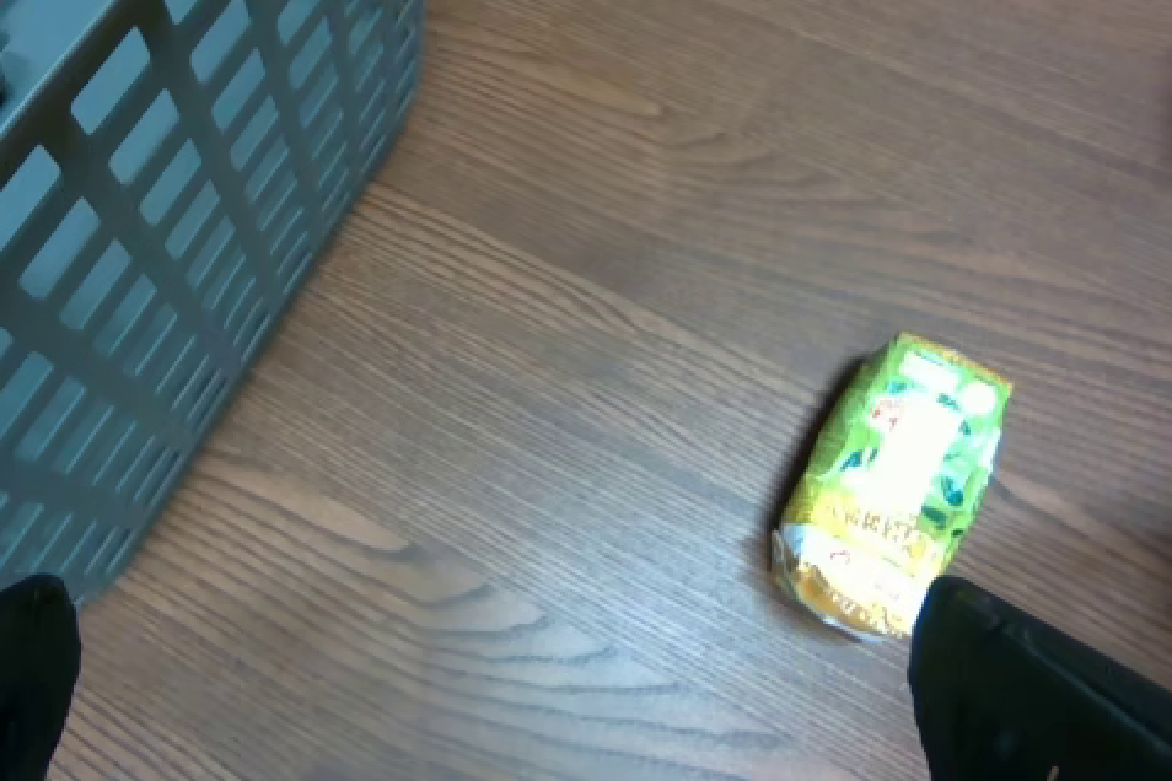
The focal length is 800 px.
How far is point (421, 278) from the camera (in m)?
0.422
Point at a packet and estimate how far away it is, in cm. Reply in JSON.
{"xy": [883, 507], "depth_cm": 34.6}
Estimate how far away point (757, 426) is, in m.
0.395
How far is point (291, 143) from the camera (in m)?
0.290
